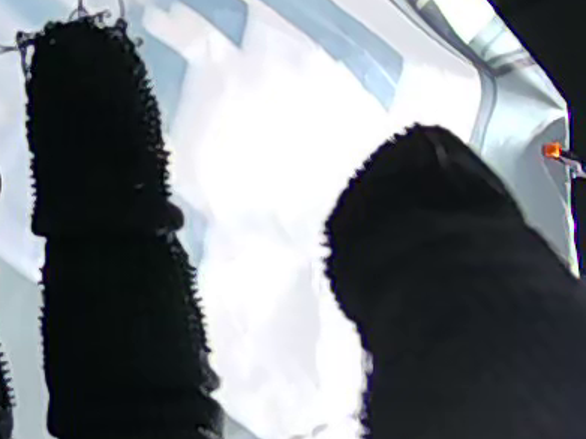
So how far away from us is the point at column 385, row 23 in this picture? approx. 1.143 m
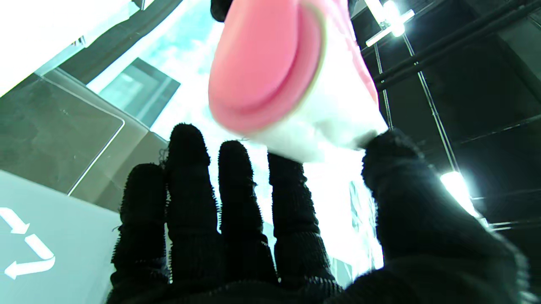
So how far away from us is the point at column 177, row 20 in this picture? approx. 0.752 m
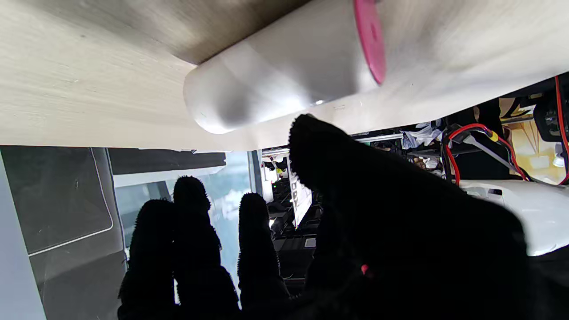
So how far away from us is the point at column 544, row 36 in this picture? approx. 0.194 m
